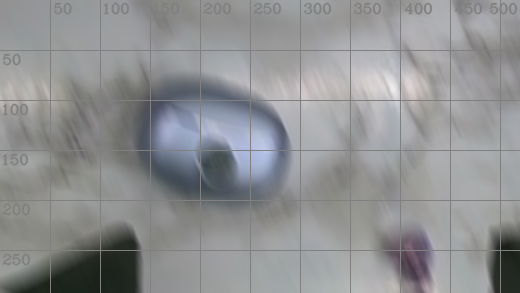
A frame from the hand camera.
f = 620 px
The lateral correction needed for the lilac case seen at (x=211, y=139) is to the left.
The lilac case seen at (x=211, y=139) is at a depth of 247 millimetres.
